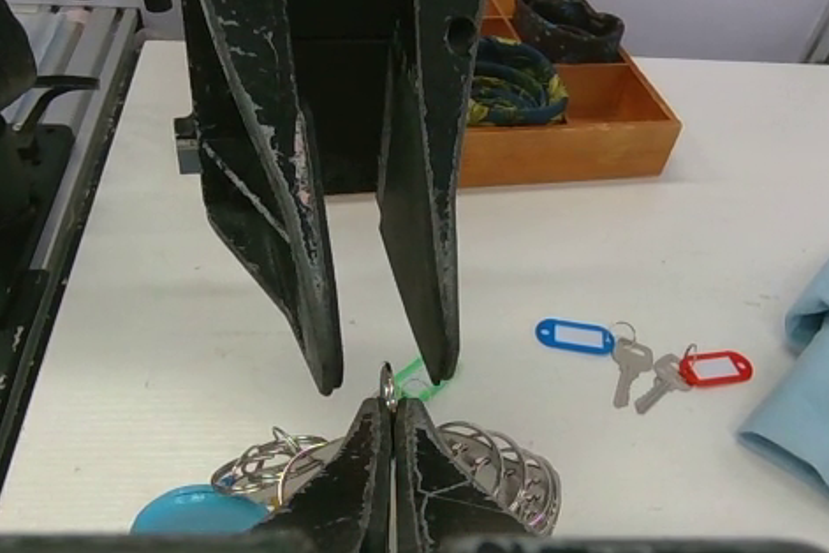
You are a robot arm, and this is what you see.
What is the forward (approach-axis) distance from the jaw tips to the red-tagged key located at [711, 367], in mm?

163 millimeters

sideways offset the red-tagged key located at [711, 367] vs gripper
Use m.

Right by 0.19 meters

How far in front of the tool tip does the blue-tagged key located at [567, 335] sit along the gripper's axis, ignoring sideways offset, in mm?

183 millimeters

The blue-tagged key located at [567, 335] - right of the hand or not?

Yes

